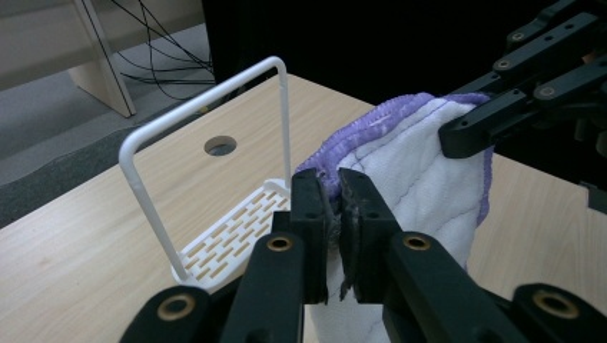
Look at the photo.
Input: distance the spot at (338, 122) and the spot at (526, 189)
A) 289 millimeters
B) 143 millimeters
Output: A
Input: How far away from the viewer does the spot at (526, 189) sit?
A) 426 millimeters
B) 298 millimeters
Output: A
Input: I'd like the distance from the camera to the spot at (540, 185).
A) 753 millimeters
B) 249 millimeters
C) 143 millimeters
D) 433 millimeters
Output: D
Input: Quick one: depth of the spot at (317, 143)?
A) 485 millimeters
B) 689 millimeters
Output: A
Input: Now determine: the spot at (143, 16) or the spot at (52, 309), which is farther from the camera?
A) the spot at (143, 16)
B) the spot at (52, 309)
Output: A
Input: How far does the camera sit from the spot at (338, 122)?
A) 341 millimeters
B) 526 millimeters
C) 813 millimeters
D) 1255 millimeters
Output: B
